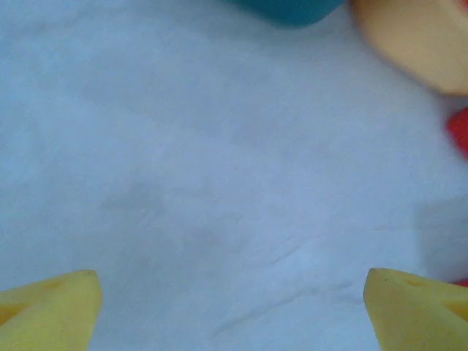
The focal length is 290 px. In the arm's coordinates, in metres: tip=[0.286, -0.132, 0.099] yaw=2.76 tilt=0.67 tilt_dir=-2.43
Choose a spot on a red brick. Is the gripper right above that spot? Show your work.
Red brick: at (460, 132)
Spot straight below the gripper: (183, 253)
Error right in the picture ≈ 0.223 m
Error up in the picture ≈ 0.087 m
Picture right, in the arm's axes = (cos(yaw), sin(yaw)) = (cos(2.76), sin(2.76)) = (-0.928, 0.372)
Picture up, in the arm's axes = (-sin(yaw), cos(yaw)) = (-0.372, -0.928)
Move = error right * picture right + error up * picture up = 0.223 * (-0.928, 0.372) + 0.087 * (-0.372, -0.928) = (-0.239, 0.002) m
New position = tip + move = (0.286, -0.132) + (-0.239, 0.002) = (0.047, -0.130) m
Distance to move = sqrt((-0.239)^2 + 0.002^2) = 0.239 m
Lined up (within 0.02 m)? 0.239 >= 0.02, so no
